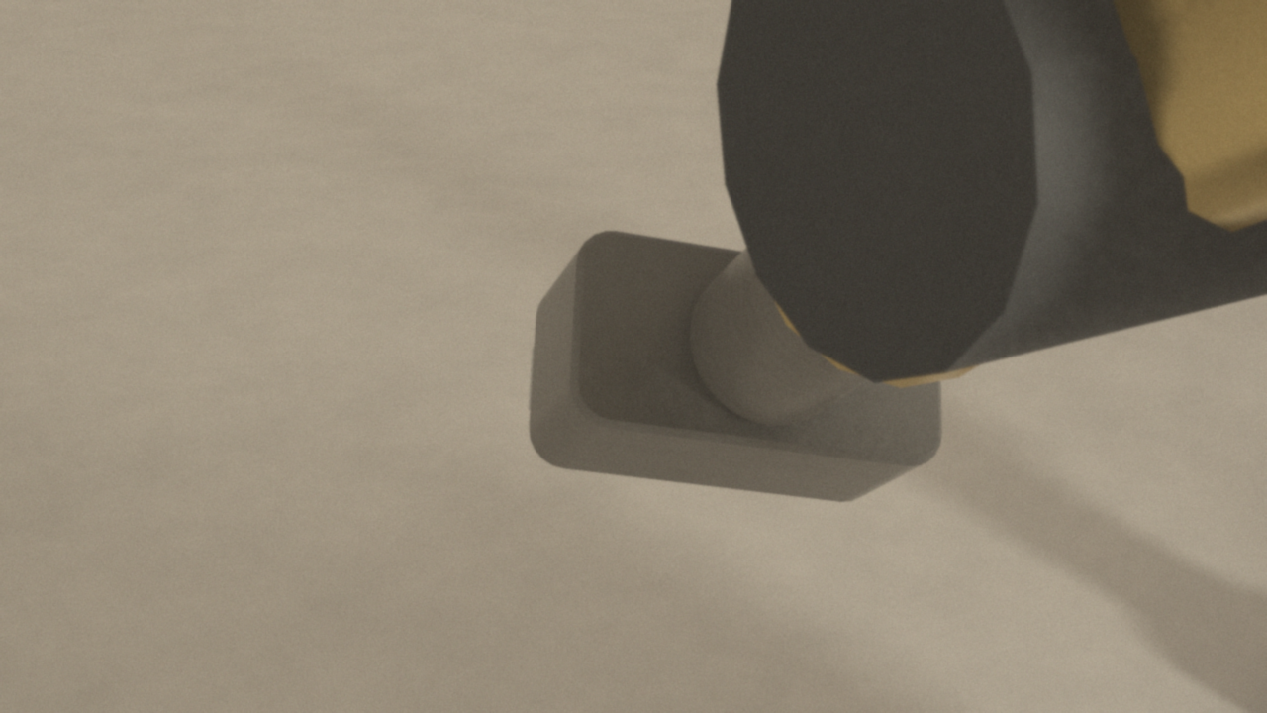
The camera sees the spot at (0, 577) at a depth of 719 mm.
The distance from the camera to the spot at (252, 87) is 1611 mm.
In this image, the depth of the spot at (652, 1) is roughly 2101 mm.
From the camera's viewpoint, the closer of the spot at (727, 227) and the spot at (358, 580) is the spot at (358, 580).
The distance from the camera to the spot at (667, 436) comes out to 418 mm.
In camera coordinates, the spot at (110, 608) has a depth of 697 mm.
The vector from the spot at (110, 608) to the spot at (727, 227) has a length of 625 mm.
